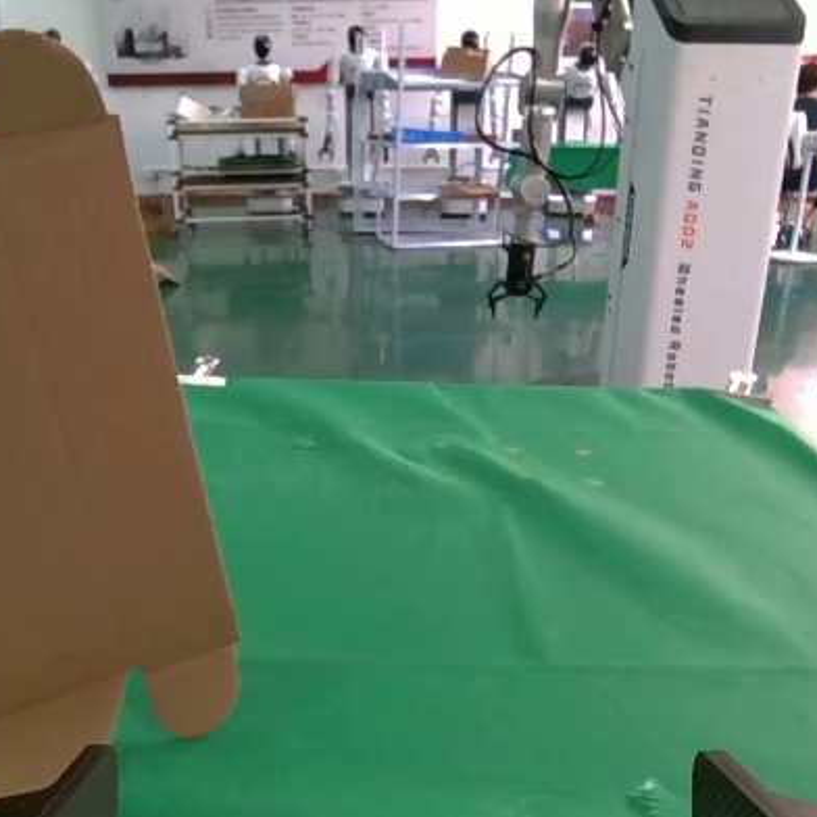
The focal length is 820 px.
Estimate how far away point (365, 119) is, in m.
3.181
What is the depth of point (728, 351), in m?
1.310
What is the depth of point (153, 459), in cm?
36.3
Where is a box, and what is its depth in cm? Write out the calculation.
Pixel: (261, 98)
Endpoints: (242, 101), (296, 101)
Apparent size = 296 − 242 = 54 px
True size ≈ 20.2 cm
Distance = focal length × true size / apparent size = 820 × 20.2 / 54 = 306.7 cm
